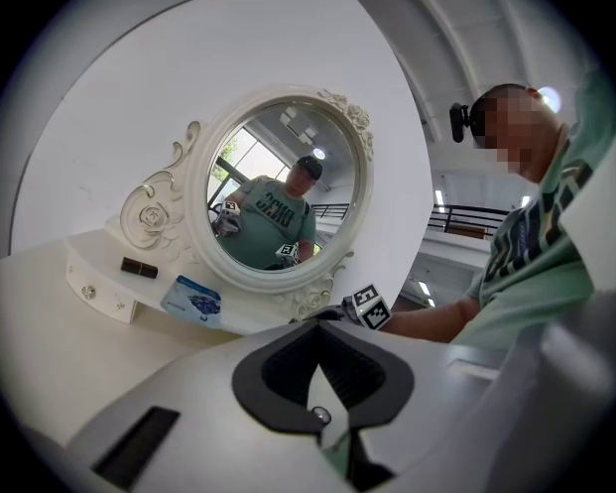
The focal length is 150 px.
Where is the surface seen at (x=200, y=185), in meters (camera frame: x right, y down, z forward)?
(-0.238, -0.134, 0.281)

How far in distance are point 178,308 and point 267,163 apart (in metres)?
0.415

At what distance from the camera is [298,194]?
18.41 inches

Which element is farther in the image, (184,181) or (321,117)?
(321,117)

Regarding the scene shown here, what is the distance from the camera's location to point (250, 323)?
33.0 centimetres

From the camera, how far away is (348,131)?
461 millimetres

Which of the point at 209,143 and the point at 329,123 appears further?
the point at 329,123

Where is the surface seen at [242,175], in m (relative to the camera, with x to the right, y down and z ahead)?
(-0.178, -0.193, 0.367)

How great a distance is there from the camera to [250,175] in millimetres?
379

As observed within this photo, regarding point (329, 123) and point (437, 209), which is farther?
point (437, 209)

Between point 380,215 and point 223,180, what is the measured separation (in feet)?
2.002

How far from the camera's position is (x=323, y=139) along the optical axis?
1.504ft

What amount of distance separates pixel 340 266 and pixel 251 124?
533 millimetres

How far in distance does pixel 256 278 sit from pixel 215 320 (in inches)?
6.02

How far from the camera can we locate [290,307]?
0.469 m

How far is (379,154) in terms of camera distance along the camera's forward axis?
0.546m

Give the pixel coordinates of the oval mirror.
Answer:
[284, 187]

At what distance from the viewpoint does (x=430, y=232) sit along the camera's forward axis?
239.5 centimetres
